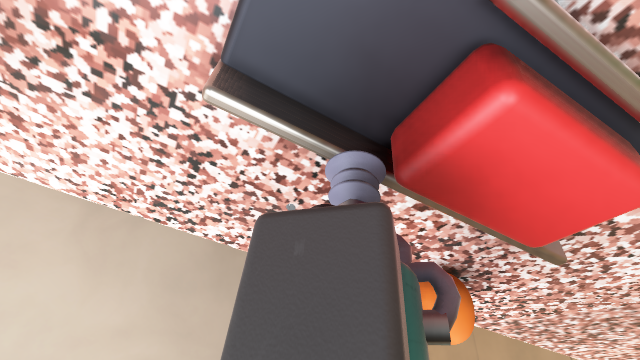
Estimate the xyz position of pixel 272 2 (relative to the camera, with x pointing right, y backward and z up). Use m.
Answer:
(-0.015, -0.097, 0.055)

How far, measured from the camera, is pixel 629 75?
0.089 metres

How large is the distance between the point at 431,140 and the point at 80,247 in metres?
1.481

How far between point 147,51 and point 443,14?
0.356 ft

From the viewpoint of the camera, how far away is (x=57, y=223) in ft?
3.949

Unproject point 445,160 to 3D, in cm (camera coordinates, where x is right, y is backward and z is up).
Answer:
(4.0, -9.9, 0.6)

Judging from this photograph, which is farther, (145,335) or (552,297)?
(145,335)

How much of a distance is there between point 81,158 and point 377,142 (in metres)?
0.164

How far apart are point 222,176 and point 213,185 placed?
0.038ft

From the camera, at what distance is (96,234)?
4.096ft

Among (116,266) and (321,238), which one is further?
(116,266)

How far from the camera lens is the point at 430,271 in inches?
3.60

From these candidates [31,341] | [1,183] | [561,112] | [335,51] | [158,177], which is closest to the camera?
[561,112]

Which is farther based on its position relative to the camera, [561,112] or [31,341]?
[31,341]

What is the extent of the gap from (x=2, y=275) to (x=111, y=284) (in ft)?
1.036

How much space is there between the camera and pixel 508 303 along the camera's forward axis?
0.895 feet

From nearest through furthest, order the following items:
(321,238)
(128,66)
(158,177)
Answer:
(321,238), (128,66), (158,177)

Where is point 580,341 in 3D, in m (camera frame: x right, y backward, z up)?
(0.275, -0.330, -0.171)

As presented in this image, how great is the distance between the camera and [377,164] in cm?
12.1

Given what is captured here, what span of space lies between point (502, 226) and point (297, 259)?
0.097 meters

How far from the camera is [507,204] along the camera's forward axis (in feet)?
0.368

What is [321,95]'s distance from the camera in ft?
0.396

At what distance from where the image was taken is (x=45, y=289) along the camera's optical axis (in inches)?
42.58
